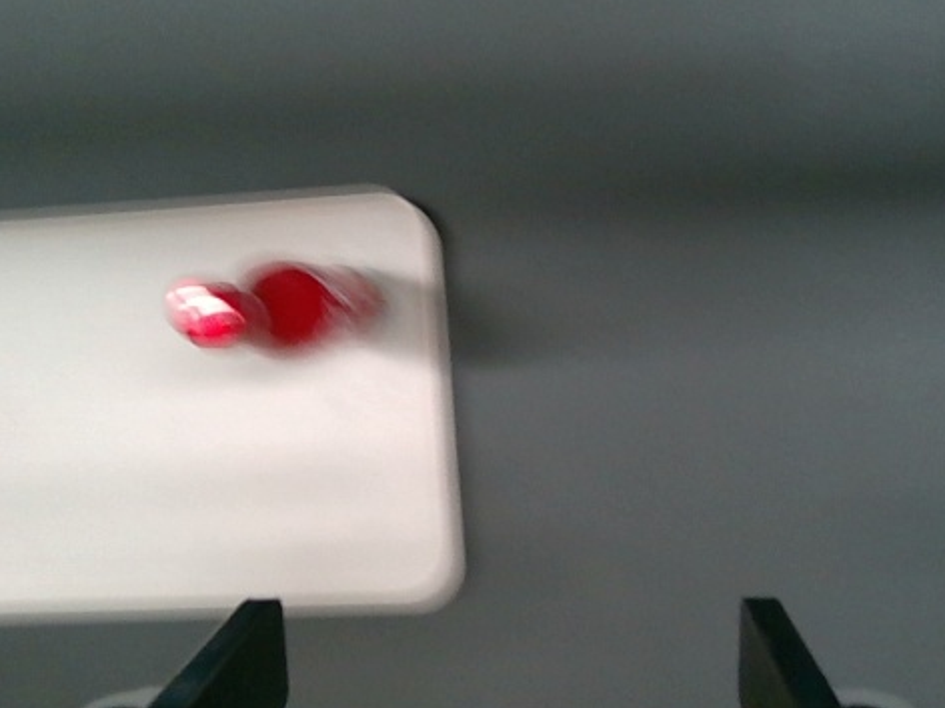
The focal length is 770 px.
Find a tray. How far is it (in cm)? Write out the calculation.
Pixel: (145, 487)
Endpoints: (173, 204), (186, 614)
Size in pixels = √((186 − 173)² + (614 − 204)²) = 410 px
Actual size ≈ 27.9 cm
Distance from the camera = focal length × actual size ÷ size in pixels = 770 × 27.9 ÷ 410 = 52.4 cm
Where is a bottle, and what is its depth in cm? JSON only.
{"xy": [275, 307], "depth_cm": 39.9}
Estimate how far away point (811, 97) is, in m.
0.481
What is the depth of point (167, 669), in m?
0.528
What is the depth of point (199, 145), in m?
0.507
